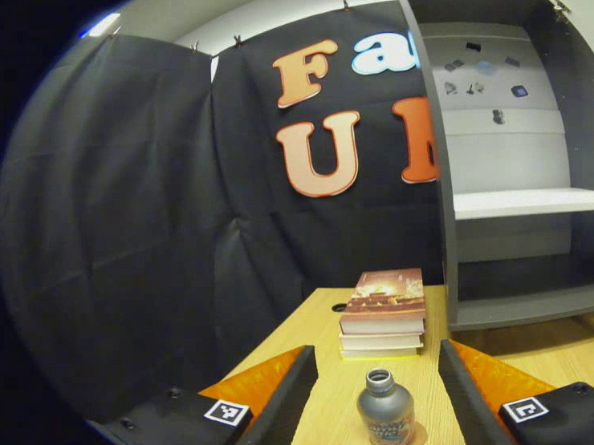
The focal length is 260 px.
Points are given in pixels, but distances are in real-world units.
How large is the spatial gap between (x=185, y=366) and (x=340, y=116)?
111.6 centimetres

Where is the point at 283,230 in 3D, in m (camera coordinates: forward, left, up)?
(1.046, 0.055, -0.036)

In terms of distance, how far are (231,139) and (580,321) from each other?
1.379 m

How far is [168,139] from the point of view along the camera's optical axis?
85.1 cm

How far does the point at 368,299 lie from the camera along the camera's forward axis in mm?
543

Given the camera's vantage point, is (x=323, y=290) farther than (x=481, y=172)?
Yes

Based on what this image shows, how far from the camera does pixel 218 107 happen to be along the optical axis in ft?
3.331

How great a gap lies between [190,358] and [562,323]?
3.731ft

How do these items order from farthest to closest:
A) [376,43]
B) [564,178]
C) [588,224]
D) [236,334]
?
[236,334], [376,43], [564,178], [588,224]

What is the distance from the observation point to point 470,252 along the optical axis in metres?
0.547

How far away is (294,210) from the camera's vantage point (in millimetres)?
983

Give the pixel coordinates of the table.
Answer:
(585, 358)

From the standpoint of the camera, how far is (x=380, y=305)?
504mm

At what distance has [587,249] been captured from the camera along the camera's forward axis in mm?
311

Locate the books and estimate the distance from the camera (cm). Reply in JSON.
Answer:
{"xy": [383, 313], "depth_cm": 46.9}

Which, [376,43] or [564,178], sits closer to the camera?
[564,178]

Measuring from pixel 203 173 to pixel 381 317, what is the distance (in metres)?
0.869

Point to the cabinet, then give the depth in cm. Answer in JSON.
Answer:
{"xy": [529, 181], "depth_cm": 43.4}

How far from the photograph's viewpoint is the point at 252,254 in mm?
1067

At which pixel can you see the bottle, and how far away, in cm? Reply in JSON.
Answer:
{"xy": [387, 413], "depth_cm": 19.9}

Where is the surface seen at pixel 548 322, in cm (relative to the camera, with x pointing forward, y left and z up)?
(33.8, -56.9, -27.9)
